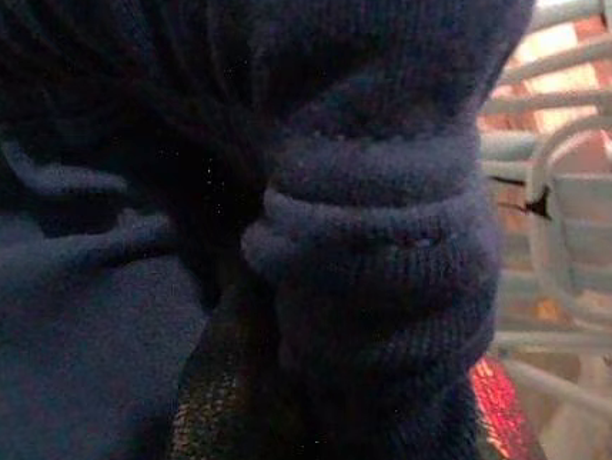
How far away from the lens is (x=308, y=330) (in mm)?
62

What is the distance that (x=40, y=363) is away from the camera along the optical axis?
103 millimetres

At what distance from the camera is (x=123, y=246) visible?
0.105 metres

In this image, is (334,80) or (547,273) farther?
(547,273)

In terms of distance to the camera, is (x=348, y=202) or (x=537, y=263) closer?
(x=348, y=202)

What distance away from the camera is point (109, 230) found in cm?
10.9

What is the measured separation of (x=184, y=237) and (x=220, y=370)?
0.047 m

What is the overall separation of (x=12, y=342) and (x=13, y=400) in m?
0.010

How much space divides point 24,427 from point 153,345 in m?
0.027

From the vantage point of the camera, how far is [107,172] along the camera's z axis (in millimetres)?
110

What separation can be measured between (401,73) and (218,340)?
1.41 inches

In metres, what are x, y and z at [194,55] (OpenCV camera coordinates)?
(-0.014, -0.021, 0.068)

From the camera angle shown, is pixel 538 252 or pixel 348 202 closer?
pixel 348 202

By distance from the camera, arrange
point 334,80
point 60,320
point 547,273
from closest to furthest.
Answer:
point 334,80
point 60,320
point 547,273

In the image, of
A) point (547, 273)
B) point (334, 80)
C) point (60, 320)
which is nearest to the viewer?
point (334, 80)

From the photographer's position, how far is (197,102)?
7.5 centimetres

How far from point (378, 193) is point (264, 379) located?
0.080 ft

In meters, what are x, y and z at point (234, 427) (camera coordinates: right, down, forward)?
(-0.007, 0.020, 0.060)

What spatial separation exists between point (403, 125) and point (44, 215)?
8.6 centimetres

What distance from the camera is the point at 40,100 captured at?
0.107m

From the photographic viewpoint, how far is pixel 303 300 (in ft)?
0.200

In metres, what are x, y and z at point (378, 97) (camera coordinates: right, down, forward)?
(0.007, -0.013, 0.055)

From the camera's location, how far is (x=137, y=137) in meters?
0.106
